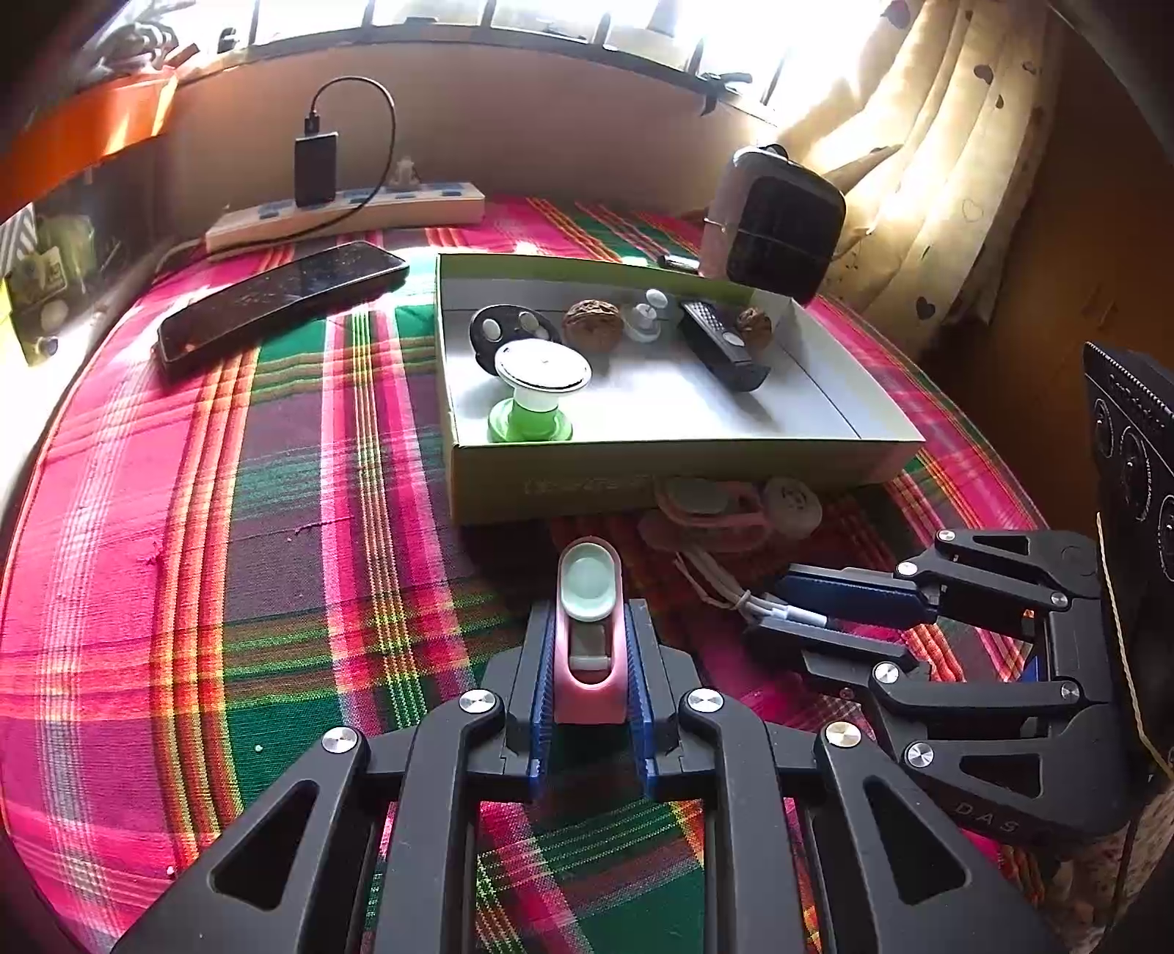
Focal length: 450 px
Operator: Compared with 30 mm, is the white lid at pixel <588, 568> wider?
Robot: No.
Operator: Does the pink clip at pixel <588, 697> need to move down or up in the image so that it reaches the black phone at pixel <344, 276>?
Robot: Up.
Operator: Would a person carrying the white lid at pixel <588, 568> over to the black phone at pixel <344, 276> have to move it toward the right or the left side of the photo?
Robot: Left.
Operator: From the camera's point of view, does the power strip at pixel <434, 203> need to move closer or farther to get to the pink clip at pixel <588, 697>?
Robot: Closer.
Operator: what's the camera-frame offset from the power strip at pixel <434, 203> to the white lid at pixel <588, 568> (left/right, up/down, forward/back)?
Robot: Right by 131 mm; down by 270 mm; back by 192 mm.
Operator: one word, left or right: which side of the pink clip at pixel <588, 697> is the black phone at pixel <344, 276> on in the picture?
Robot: Left.
